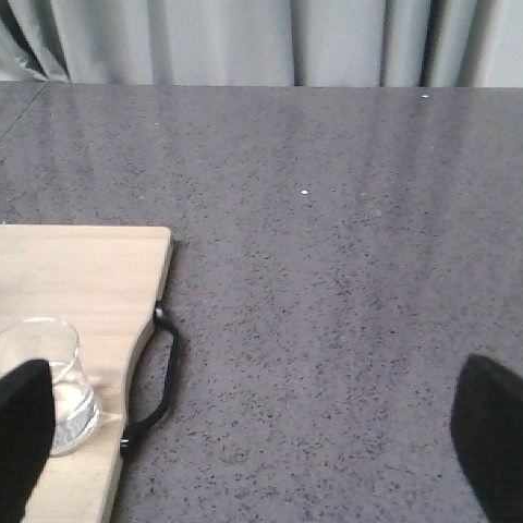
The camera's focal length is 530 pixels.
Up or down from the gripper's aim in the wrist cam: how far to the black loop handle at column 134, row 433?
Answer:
0.128 meters down.
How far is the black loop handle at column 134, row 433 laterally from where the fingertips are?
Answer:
Around 0.070 meters left.
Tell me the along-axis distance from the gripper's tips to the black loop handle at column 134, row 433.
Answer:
0.144 meters from the fingertips.
